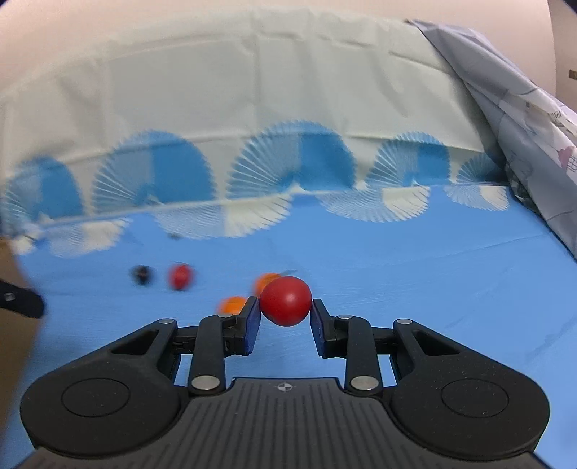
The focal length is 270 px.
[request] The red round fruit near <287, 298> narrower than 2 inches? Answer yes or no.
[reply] Yes
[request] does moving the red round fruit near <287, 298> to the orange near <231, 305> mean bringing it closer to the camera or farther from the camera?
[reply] Farther
